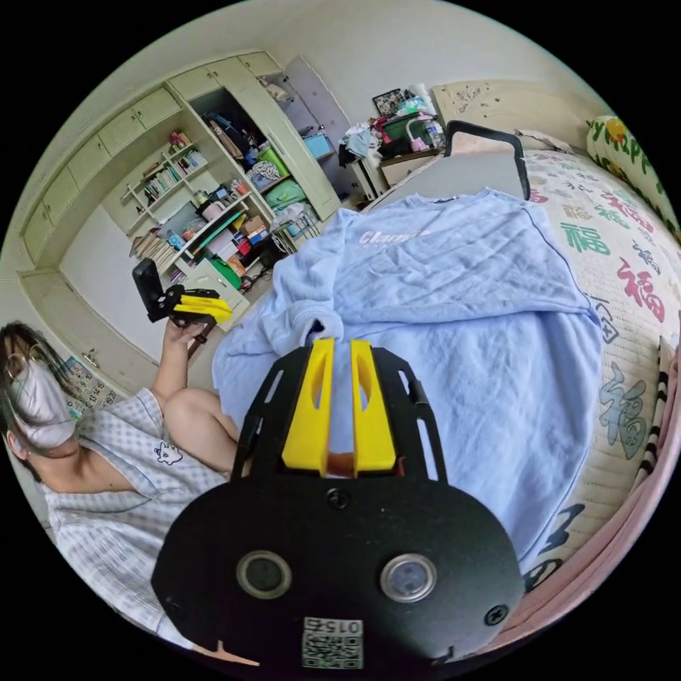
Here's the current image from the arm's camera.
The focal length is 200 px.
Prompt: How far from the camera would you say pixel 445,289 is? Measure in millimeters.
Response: 240 mm

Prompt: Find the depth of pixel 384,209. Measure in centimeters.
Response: 54.1 cm

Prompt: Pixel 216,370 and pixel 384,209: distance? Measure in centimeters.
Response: 67.6 cm

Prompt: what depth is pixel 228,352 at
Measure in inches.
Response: 16.8 in

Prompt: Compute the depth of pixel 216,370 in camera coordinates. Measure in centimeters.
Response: 44.5 cm

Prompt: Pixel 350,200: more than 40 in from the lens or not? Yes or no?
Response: yes

